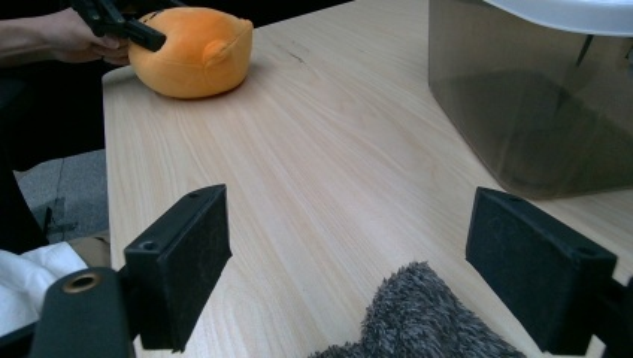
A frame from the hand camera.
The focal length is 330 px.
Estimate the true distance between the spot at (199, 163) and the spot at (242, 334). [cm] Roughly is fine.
18 cm.

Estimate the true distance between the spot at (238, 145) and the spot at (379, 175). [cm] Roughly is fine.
14 cm.

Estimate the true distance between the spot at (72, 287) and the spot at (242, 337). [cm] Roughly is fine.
14 cm.

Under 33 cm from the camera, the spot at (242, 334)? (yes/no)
Yes.

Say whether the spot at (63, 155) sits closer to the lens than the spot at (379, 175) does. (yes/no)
No.

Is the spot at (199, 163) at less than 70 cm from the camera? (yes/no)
Yes.

